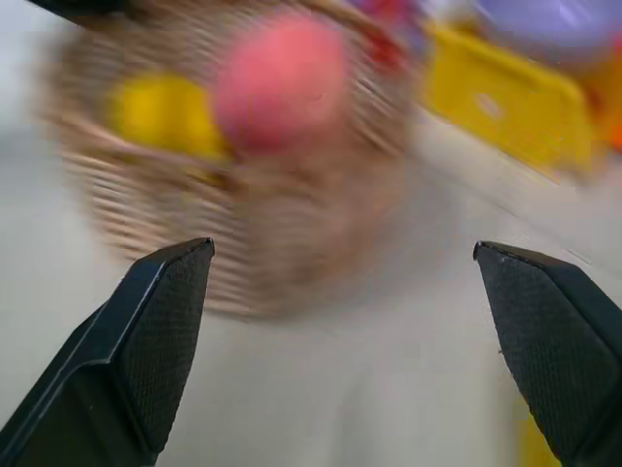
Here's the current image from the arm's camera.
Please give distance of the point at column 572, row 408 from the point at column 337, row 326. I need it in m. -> 0.144 meters
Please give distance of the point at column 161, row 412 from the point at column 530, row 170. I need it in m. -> 0.357 meters
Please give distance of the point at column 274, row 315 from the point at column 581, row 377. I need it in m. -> 0.153 meters
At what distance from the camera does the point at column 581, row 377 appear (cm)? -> 6.3 centimeters
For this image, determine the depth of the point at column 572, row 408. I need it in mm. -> 65 millimeters
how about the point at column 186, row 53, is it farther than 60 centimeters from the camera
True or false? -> false
